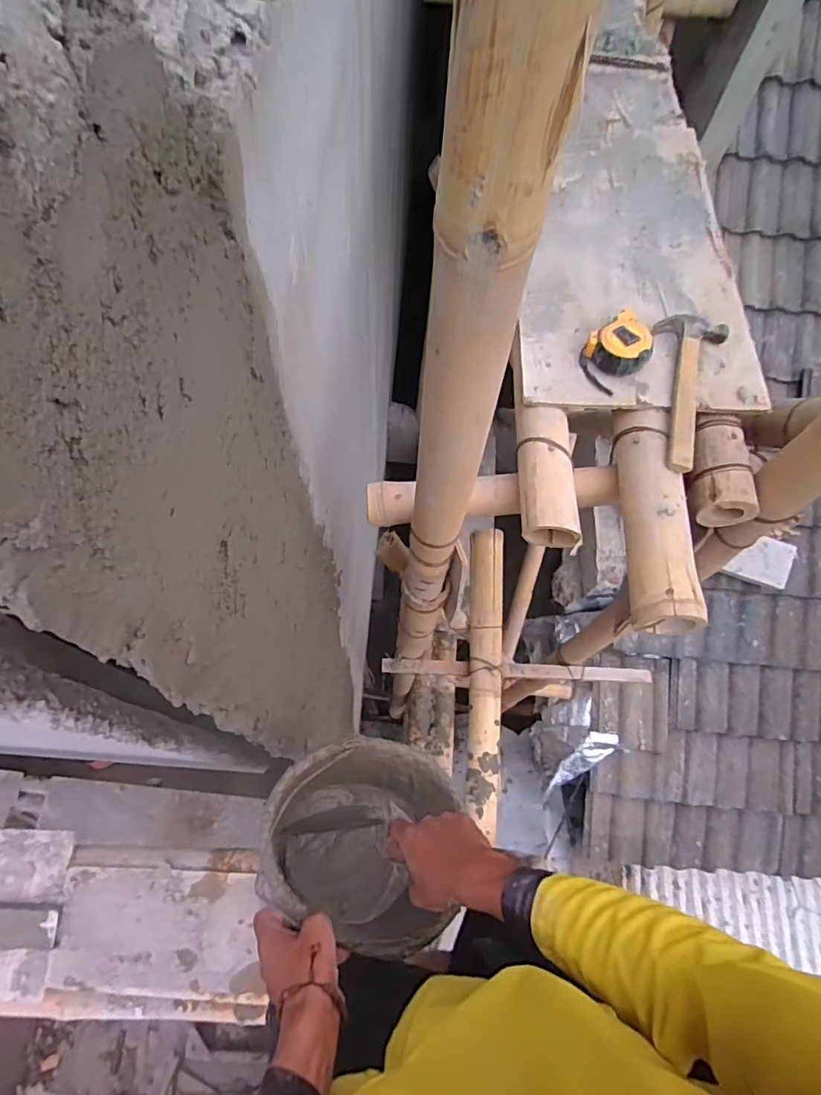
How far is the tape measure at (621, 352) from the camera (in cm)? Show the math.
Edge pixels: (584, 374), (647, 326)
Actual span: about 11.1 cm
Span in the image = sqrt((647 - 584)^2 + (374 - 326)^2) = 79 px
Focal length: about 530 px
Distance from the camera = focal length * actual span / span in the image = 530 * 11.1 / 79 = 74.5 cm
